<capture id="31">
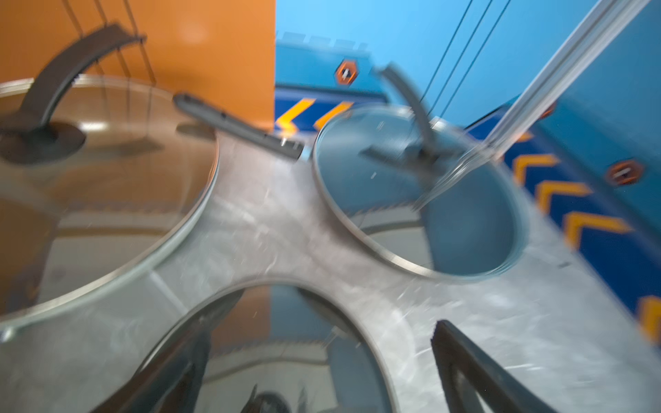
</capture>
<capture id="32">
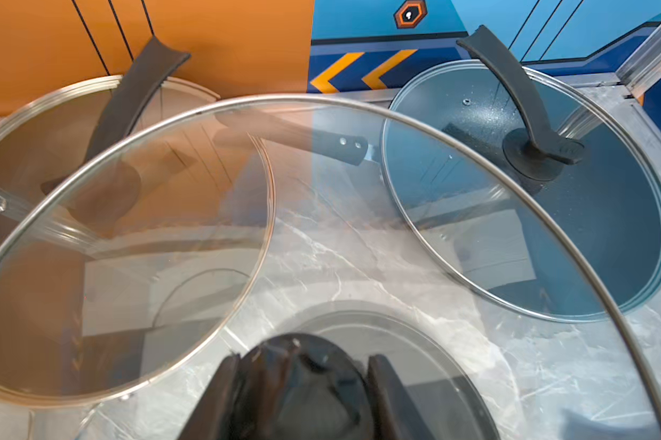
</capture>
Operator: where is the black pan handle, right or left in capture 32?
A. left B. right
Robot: B.
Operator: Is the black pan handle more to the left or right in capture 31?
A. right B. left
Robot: B.
